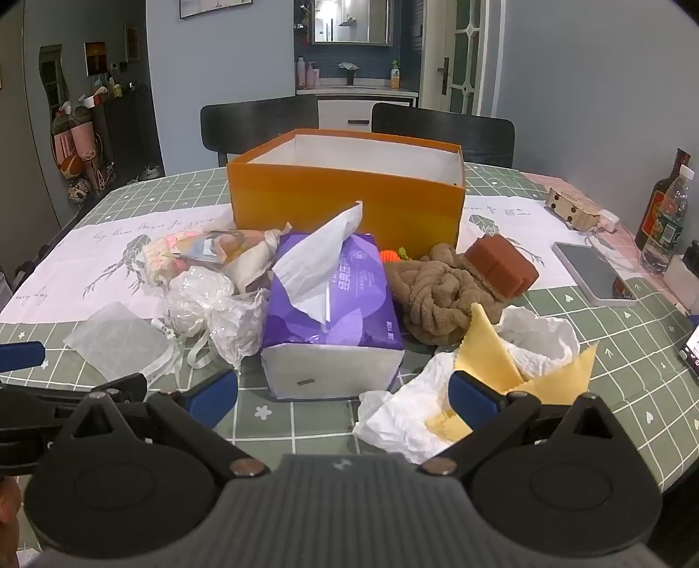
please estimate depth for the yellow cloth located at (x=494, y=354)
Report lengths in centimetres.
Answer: ~23.8 cm
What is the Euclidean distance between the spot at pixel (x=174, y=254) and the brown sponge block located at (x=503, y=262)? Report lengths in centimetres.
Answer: ~35.8 cm
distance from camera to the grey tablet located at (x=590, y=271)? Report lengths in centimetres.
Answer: ~40.1 cm
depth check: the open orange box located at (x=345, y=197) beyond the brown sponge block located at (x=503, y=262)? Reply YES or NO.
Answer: YES
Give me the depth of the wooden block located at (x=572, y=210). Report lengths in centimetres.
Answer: ~52.0 cm
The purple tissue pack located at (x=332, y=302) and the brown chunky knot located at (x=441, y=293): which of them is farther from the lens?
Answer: the brown chunky knot
